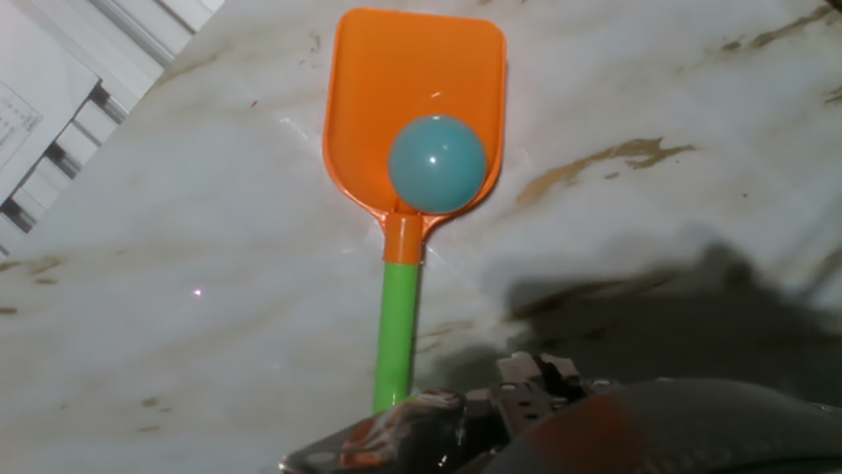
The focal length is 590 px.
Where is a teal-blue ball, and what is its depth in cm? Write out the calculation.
Position in the image: (437, 152)
Edge pixels: (388, 165), (486, 165)
Size in pixels = 486 - 388 = 98 px
Physical size ≈ 5.2 cm
Depth = focal length * physical size / size in pixels = 590 * 5.2 / 98 = 31.3 cm
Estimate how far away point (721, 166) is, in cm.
36.2
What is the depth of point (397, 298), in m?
0.34
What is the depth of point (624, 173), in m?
0.36
